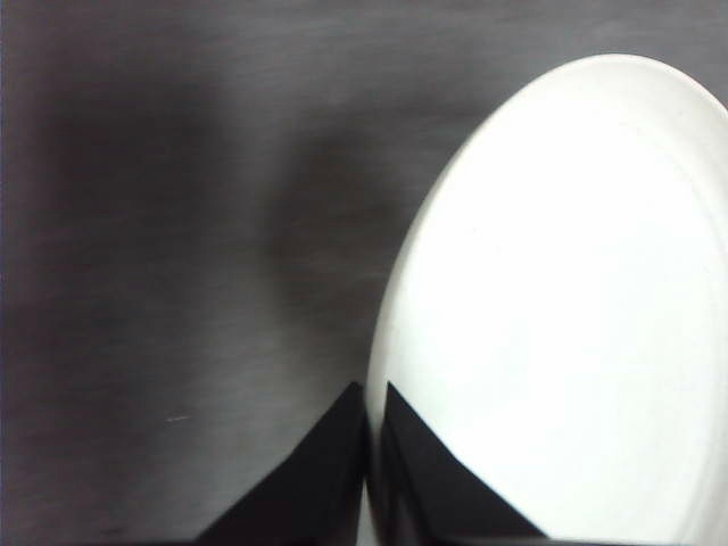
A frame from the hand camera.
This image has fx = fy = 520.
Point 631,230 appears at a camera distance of 7 inches.
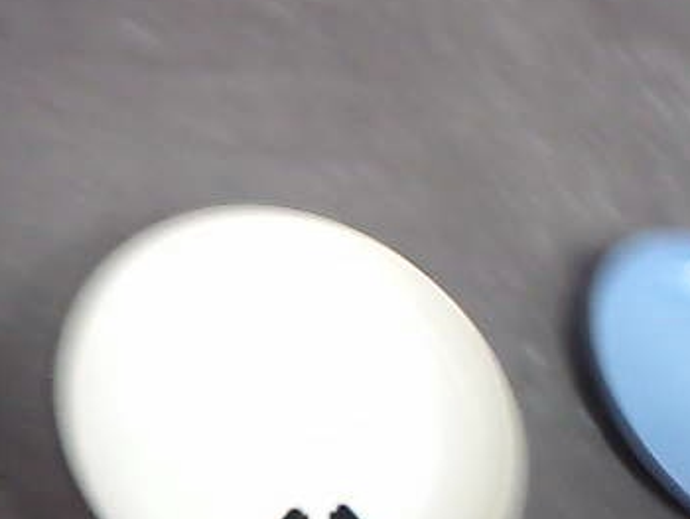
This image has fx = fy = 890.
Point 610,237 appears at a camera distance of 22 inches.
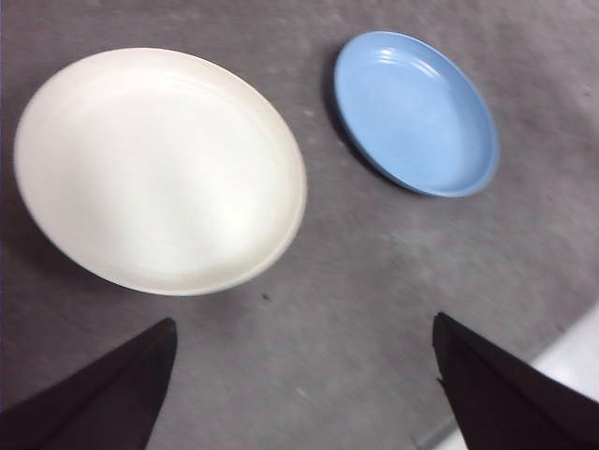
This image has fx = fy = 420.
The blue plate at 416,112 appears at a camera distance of 19 inches.
